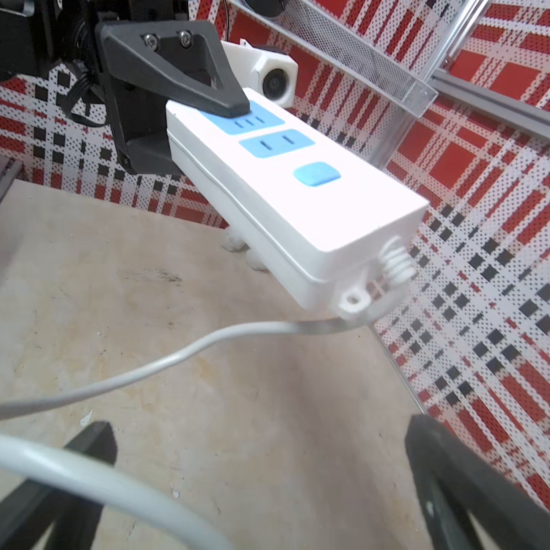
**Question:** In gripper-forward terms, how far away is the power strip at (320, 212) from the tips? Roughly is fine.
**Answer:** 4 centimetres more.

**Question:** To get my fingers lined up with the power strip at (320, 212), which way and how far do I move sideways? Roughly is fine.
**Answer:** That's 2 centimetres to the right.

